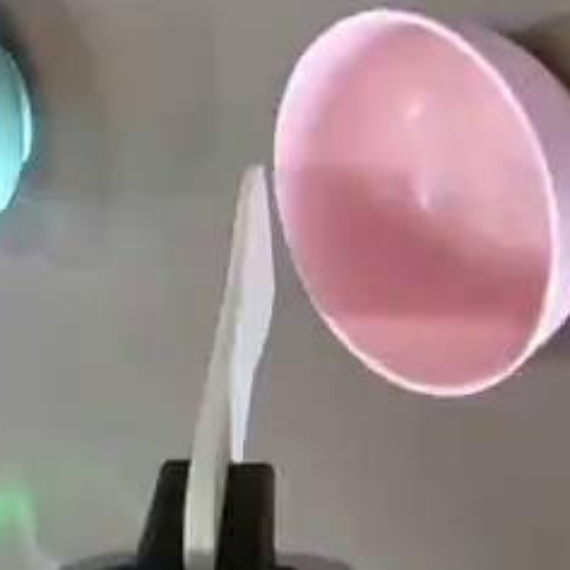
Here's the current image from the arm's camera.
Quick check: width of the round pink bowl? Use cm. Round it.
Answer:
approx. 12 cm
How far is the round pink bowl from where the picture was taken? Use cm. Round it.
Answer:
approx. 32 cm
